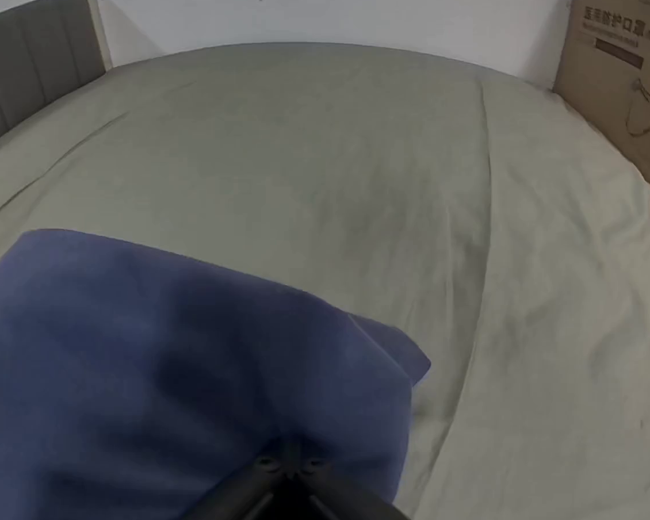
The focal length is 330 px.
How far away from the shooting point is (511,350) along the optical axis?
0.155m

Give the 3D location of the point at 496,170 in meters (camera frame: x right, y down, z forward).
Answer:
(0.169, -0.092, 0.293)

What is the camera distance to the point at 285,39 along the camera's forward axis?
879mm

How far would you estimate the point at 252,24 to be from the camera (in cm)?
85.1

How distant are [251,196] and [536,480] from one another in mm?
249

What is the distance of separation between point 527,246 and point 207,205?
0.237 metres

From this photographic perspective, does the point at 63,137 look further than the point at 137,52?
No

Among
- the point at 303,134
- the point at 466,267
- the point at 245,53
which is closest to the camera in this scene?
the point at 466,267

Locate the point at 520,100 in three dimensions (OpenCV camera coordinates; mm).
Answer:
(402, -336, 556)

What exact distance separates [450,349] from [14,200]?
45.1 cm

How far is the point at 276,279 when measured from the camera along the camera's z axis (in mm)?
181

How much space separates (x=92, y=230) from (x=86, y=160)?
16.5 centimetres

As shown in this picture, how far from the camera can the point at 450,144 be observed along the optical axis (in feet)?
1.069

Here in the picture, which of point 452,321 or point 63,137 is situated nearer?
point 452,321

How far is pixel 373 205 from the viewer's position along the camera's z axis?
0.234 metres

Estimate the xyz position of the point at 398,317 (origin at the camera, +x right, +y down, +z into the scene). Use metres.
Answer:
(0.038, 0.029, 0.166)

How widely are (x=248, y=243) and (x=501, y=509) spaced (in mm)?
199

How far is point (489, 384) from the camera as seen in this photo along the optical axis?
0.142 metres

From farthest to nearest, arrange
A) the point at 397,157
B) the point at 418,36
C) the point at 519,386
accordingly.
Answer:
1. the point at 418,36
2. the point at 397,157
3. the point at 519,386

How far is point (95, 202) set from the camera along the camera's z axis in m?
0.241

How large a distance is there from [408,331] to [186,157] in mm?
254

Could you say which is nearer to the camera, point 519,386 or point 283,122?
point 519,386

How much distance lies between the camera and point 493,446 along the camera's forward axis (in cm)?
12.0
